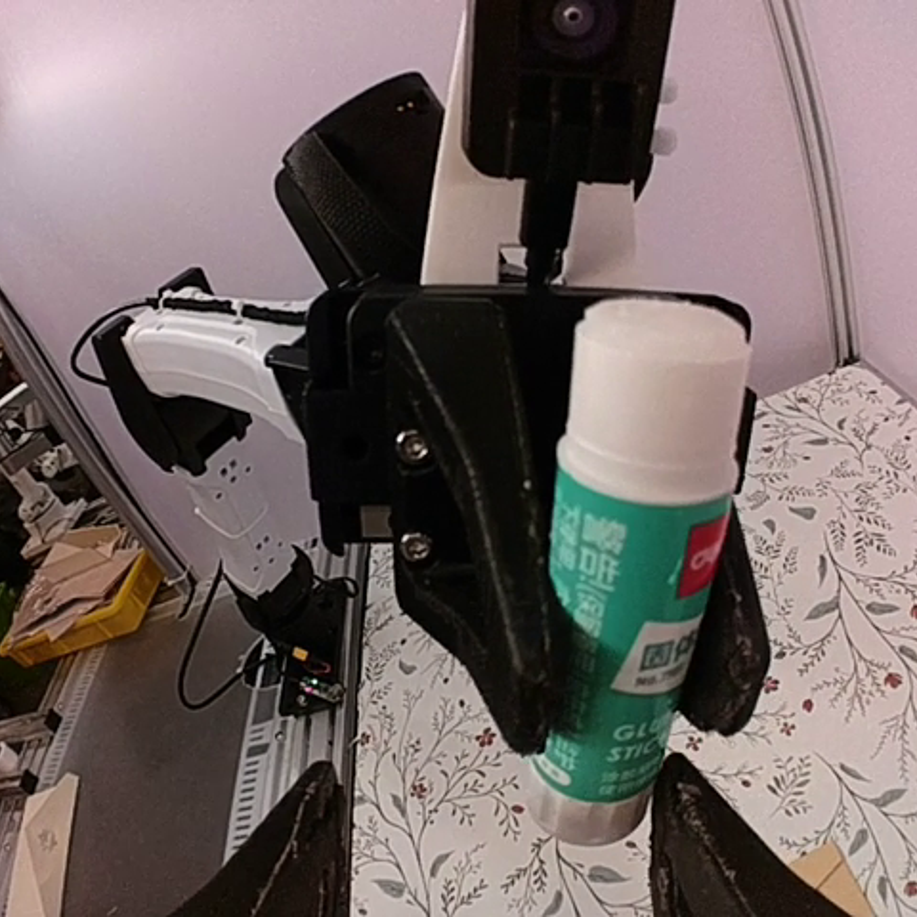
### I'm about to grab the small white cap @ <661, 363>. How wide is it?
0.7 inches.

### How broad is the glue stick?
0.7 inches.

### How far off is the small white cap @ <661, 363> from whoever took this picture?
2.2 inches.

### What depth does the camera see the glue stick at?
2.4 inches.

